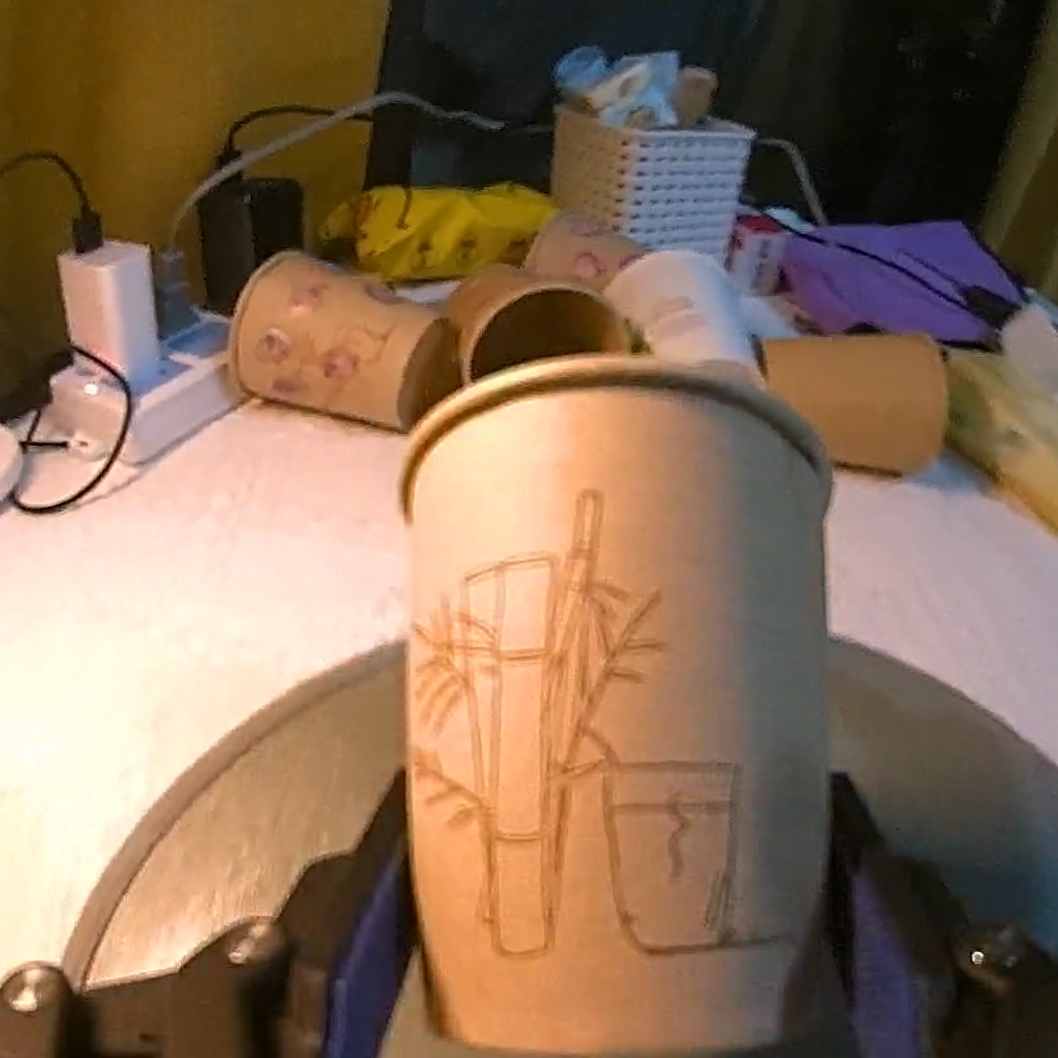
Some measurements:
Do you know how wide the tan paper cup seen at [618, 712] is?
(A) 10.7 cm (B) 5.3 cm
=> B
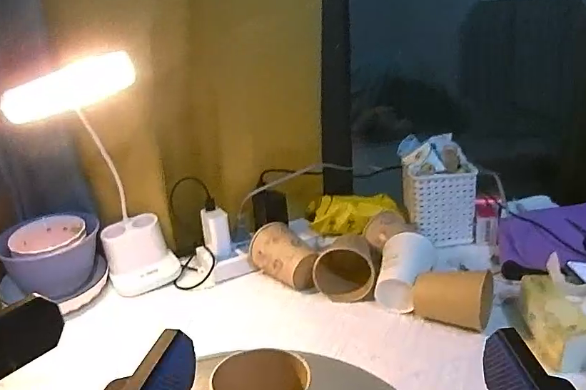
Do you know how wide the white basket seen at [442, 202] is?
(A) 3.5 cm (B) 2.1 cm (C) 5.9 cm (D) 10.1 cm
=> D
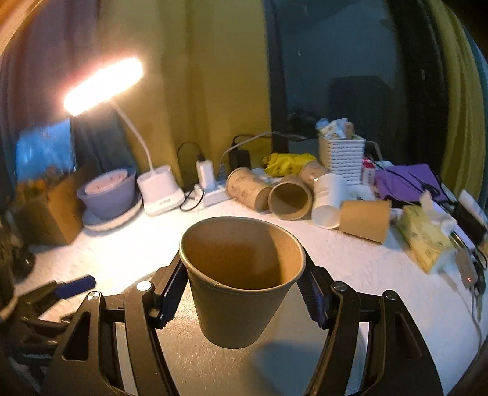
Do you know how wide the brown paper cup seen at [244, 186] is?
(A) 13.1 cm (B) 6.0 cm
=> B
